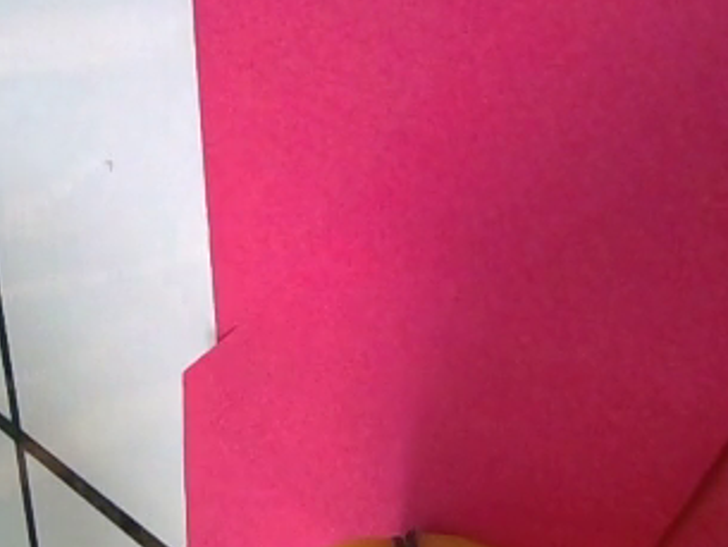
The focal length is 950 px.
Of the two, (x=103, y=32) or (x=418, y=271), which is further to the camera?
(x=103, y=32)

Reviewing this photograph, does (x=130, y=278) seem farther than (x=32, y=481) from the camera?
No

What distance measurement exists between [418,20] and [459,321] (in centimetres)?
2.6

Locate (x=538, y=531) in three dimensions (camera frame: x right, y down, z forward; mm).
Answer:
(15, 22, 81)

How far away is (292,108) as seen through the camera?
91 millimetres

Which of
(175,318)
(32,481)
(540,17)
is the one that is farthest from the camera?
(32,481)

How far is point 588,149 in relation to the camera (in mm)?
68

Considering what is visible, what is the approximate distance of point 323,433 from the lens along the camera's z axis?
10.0 cm

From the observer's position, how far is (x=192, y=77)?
0.344 ft

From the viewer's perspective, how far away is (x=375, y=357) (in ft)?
0.297

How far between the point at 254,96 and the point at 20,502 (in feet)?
0.392

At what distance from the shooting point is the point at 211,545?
0.409ft

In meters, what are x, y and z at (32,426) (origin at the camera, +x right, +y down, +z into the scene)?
(-0.058, 0.027, 0.167)

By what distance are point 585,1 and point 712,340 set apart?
0.083 ft

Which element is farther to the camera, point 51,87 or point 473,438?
point 51,87

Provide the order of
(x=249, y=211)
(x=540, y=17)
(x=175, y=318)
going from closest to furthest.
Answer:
(x=540, y=17) → (x=249, y=211) → (x=175, y=318)

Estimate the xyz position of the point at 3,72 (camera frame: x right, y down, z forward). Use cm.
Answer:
(-5.4, -3.0, 14.1)

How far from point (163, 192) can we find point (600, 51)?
6.5 cm

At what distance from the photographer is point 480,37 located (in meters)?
0.072

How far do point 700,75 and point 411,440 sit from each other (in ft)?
0.147

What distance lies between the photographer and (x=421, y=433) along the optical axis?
0.089 meters

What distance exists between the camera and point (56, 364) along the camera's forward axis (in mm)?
152
